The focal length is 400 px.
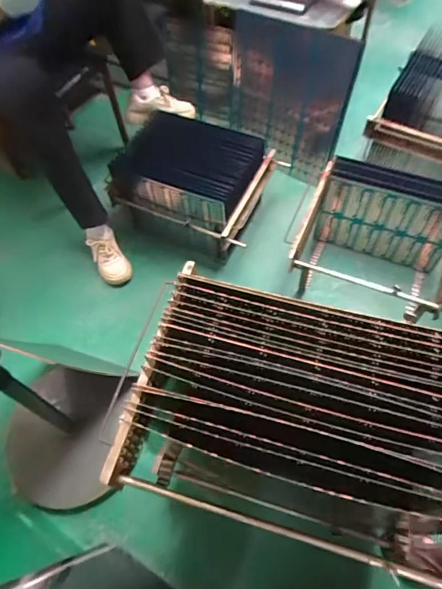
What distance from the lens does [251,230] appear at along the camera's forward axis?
160.1cm

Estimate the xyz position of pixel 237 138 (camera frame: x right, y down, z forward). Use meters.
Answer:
(0.054, -0.505, 1.300)

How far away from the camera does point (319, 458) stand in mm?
531

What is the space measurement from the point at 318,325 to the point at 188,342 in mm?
206

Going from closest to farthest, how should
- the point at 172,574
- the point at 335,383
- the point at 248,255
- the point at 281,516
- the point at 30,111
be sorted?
the point at 335,383
the point at 281,516
the point at 172,574
the point at 30,111
the point at 248,255

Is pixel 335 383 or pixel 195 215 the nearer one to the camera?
pixel 335 383

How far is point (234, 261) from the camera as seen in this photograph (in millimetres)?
1612

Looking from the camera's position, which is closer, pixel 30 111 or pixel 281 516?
pixel 281 516

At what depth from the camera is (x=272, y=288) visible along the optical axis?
1.77 meters

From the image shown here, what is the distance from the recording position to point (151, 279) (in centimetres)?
142.8

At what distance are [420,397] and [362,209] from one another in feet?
2.77

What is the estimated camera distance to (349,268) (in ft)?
4.66

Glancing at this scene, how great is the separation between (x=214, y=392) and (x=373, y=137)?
135.5 cm

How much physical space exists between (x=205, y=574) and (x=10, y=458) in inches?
24.96

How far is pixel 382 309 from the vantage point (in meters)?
1.36

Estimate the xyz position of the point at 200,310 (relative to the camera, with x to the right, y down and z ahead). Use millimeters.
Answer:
(-34, 26, 655)

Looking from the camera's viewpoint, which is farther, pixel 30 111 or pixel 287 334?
pixel 30 111

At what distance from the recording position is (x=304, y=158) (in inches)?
63.81

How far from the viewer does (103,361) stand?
4.209 feet

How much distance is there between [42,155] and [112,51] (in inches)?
20.73

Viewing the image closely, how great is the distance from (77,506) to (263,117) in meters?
1.44

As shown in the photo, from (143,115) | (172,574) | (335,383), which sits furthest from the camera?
(143,115)

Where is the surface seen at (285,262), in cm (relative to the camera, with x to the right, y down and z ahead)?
(28.1, -14.1, 175.5)
